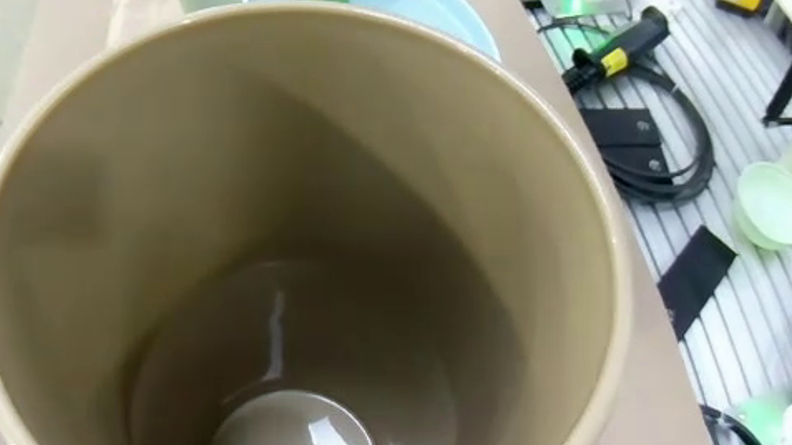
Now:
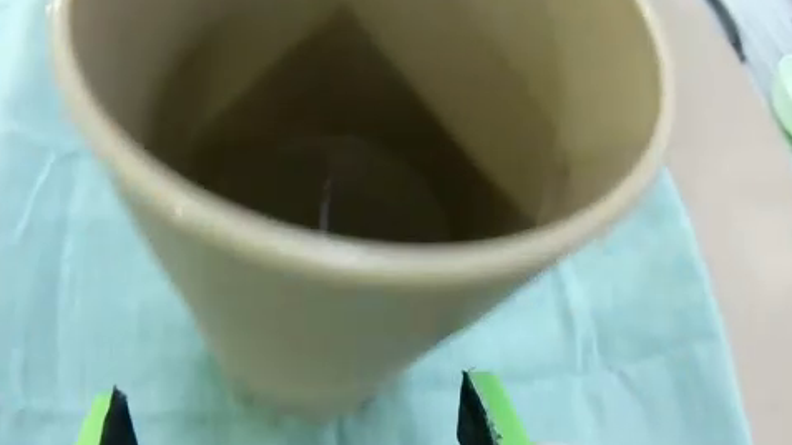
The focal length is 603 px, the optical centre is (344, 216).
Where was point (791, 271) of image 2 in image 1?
out of view
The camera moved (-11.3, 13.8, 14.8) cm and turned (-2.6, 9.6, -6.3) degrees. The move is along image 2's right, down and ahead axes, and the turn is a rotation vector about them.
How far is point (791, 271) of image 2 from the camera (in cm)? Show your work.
Match in image 1: out of view, so can't triangulate
Depth: about 26.9 cm
